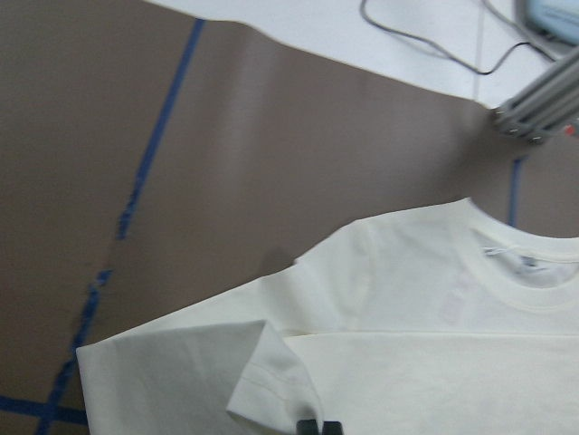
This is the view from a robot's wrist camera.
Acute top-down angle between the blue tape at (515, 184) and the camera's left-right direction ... 72 deg
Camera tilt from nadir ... 22 deg
